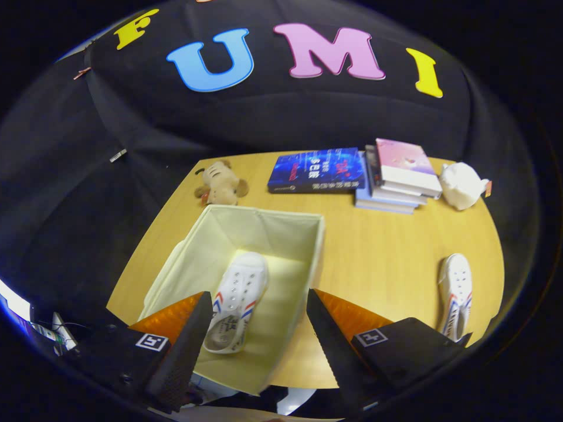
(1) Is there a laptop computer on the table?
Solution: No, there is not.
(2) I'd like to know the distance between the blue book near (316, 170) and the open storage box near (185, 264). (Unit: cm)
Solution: About 42.9cm
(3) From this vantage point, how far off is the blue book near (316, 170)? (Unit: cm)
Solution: About 52.7cm
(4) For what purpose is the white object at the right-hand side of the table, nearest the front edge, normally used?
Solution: Being worn on the foot.
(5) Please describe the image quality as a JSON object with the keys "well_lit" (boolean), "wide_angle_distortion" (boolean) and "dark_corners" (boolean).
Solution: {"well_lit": true, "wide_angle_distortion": true, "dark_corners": true}
